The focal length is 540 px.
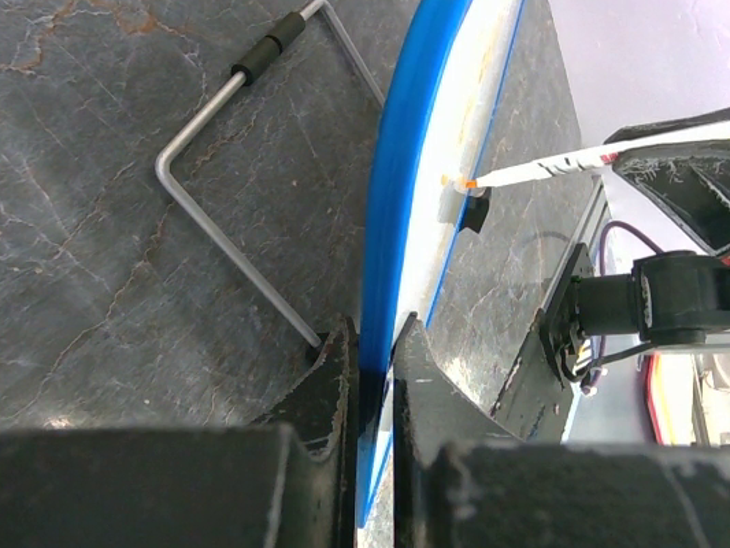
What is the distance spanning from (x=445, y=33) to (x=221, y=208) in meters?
0.164

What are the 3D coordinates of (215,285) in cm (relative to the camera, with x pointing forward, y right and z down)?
(21.0, -5.8, 0.4)

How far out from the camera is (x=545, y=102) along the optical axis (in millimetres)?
604

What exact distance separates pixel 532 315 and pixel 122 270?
391mm

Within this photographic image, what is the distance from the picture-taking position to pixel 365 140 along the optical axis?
30.2cm

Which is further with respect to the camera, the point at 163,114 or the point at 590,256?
the point at 590,256

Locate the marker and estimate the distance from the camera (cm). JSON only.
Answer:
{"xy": [543, 169], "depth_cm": 26.3}

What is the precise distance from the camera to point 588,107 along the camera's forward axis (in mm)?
733

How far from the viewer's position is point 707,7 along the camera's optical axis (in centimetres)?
62.1

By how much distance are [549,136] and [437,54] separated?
59.1 cm

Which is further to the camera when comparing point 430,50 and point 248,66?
point 248,66

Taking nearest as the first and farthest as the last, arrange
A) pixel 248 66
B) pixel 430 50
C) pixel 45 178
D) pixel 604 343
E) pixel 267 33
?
pixel 430 50, pixel 45 178, pixel 248 66, pixel 267 33, pixel 604 343

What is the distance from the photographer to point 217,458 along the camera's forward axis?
0.114ft

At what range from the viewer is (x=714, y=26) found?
62.7 centimetres

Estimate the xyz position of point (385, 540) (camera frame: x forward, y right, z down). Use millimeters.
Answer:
(277, 11, 137)

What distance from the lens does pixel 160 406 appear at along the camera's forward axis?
0.613 feet

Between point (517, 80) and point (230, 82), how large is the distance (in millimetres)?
393

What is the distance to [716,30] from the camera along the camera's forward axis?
62.8 cm
